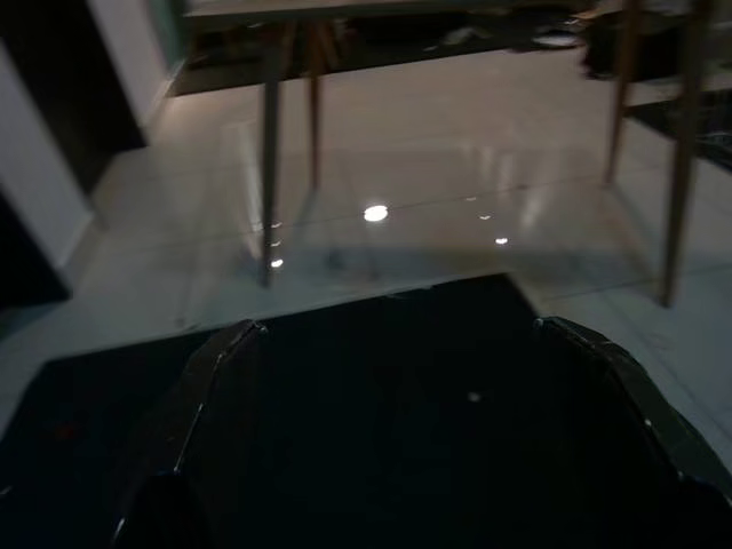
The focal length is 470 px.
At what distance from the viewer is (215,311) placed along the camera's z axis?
111.1 cm

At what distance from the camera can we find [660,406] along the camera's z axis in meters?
0.07

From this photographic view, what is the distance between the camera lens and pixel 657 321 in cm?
101.4

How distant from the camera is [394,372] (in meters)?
0.94

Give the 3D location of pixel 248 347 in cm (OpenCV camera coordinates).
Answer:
(-2.5, 1.5, 9.6)

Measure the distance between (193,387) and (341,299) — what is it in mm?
1041

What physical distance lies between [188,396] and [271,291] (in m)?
1.10

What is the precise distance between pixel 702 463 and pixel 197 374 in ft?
0.26

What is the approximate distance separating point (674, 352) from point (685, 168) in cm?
37.2

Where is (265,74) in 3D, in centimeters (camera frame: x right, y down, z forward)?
(-21.5, -41.5, 97.0)

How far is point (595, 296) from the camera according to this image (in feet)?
3.54

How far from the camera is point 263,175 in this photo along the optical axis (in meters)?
1.04

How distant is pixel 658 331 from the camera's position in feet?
3.26

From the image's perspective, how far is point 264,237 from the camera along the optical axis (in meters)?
1.10

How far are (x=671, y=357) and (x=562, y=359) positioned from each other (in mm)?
1035

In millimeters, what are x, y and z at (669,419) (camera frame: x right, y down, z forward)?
(47, 23, 73)

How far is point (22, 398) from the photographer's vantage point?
3.113 feet
